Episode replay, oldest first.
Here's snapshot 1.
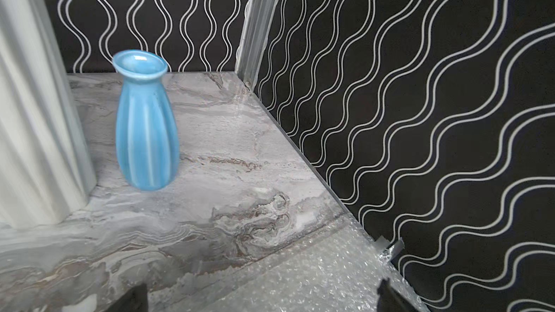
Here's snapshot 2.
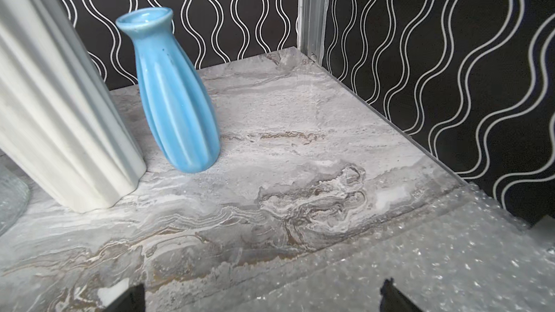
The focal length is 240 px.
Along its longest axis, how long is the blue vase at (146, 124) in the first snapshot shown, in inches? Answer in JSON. {"result_in": 4.9}
